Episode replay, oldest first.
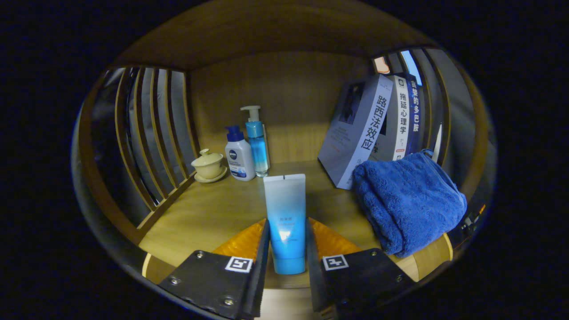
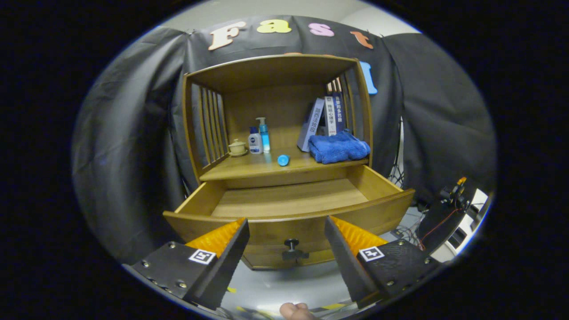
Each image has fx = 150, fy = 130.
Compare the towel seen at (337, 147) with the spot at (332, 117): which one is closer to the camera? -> towel seen at (337, 147)
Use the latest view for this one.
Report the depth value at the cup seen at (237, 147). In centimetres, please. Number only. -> 60.7
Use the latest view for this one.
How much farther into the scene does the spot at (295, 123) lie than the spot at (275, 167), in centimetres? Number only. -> 28.5
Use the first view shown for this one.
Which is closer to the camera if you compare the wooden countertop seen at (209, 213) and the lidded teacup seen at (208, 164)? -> wooden countertop
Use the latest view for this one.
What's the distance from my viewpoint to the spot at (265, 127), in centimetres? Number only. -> 62.1
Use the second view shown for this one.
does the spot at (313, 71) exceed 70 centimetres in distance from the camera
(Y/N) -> N
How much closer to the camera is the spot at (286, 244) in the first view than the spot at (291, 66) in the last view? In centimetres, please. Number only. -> 27.3
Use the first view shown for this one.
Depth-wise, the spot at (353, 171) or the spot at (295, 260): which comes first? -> spot at (295, 260)
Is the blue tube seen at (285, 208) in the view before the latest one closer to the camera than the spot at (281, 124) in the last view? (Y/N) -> Y
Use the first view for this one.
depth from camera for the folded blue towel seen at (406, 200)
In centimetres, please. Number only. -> 12.1
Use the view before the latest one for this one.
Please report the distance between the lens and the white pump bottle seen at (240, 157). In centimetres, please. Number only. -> 29.1
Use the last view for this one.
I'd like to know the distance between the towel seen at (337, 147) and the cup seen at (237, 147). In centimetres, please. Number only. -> 42.3
